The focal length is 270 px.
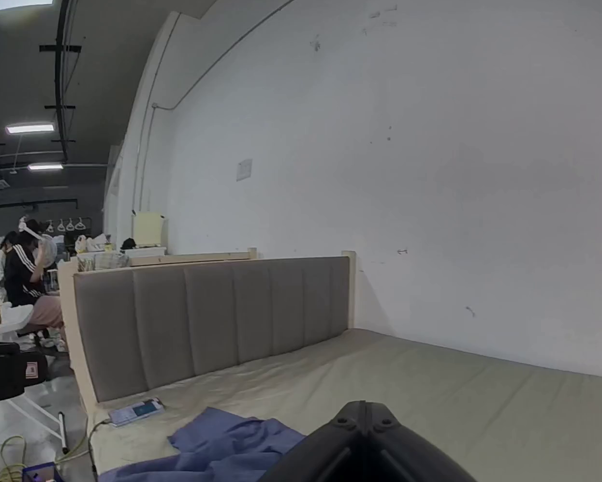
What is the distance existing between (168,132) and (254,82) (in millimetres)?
2507

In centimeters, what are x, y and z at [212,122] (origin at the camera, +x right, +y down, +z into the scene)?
(-96.8, -125.9, 272.7)

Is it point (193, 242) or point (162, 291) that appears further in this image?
point (193, 242)

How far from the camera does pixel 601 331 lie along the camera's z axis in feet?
1.68

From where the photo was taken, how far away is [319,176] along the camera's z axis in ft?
5.10

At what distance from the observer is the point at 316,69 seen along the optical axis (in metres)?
1.63

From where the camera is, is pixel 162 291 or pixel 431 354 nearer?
pixel 162 291

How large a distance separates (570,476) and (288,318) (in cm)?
100.3

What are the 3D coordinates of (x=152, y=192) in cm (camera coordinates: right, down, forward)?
(-229.1, -80.4, 391.0)

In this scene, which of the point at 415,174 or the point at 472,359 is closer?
the point at 472,359

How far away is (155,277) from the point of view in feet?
2.37

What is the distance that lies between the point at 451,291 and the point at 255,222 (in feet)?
4.68

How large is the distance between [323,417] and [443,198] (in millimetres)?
938

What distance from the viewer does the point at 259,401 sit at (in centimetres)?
63.4

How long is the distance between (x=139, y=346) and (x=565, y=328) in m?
1.40

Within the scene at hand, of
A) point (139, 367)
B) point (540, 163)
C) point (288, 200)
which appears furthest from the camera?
point (288, 200)

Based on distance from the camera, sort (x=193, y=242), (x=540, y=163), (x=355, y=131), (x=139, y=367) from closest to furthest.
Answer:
(x=139, y=367), (x=540, y=163), (x=355, y=131), (x=193, y=242)

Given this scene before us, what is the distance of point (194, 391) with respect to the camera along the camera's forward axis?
680 mm

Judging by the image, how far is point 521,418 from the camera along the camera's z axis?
1.348 feet

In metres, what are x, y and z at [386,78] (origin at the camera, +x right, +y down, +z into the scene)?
(0.388, -0.866, 1.254)

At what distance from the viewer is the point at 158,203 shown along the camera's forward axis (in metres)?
3.98

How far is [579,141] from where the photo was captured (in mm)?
613

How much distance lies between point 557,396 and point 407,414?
1.573ft
